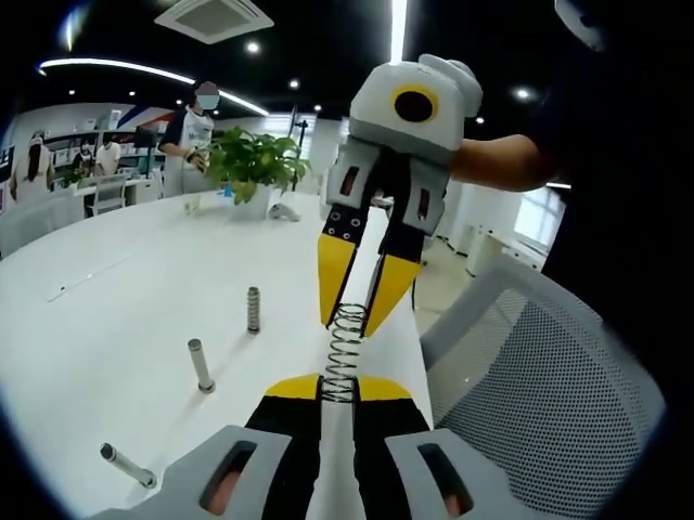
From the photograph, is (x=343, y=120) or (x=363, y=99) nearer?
(x=363, y=99)

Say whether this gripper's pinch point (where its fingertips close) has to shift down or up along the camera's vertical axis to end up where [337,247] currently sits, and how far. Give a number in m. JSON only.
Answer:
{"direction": "up", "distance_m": 0.070}

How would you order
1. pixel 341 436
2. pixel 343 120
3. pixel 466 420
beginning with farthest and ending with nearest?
pixel 343 120 → pixel 466 420 → pixel 341 436

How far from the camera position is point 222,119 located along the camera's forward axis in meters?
4.08

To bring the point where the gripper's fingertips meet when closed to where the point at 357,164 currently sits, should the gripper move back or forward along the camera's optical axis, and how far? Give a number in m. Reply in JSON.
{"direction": "forward", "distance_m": 0.025}

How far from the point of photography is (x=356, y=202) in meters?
0.13

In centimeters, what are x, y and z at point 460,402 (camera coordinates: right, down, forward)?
(13.9, 15.7, 21.0)

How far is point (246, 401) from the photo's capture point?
0.17 metres

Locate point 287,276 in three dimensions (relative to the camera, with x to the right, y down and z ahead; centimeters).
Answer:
(-9.8, 1.3, 40.7)

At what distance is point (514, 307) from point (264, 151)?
766 millimetres

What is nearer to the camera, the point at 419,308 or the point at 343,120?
the point at 419,308

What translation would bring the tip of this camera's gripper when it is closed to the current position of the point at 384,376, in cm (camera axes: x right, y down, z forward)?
(4.3, 5.8, 11.3)

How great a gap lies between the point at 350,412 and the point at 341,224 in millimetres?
164

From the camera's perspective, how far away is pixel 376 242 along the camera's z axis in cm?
76.7

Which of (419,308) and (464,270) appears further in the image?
(464,270)

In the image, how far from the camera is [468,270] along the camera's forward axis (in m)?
3.44

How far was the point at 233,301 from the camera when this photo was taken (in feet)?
0.98

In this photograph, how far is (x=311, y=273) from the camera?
1.435 ft

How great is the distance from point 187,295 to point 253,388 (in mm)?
193

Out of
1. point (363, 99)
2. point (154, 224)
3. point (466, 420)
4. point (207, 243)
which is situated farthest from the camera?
point (154, 224)

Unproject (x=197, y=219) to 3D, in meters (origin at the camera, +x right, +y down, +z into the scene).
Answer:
(-0.493, -0.172, 0.662)

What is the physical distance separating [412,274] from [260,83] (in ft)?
16.21

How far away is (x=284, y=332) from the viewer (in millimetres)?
268

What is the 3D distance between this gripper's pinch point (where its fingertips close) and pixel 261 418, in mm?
61

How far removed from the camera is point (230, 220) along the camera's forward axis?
2.296 ft

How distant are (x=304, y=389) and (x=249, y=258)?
0.41 meters

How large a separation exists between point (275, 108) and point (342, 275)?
5477mm
